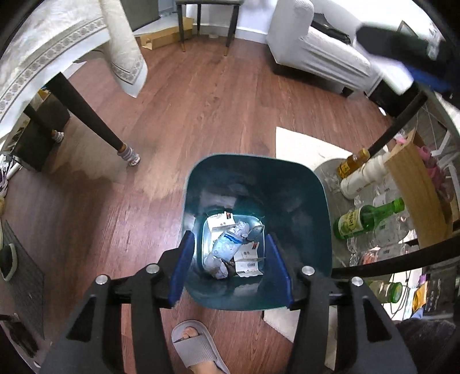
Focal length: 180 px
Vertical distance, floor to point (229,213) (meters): 0.019
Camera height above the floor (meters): 0.509
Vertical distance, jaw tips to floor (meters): 0.376
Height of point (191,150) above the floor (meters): 0.000
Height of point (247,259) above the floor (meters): 0.023
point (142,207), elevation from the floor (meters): 0.000
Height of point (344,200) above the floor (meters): 0.134
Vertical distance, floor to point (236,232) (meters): 0.064
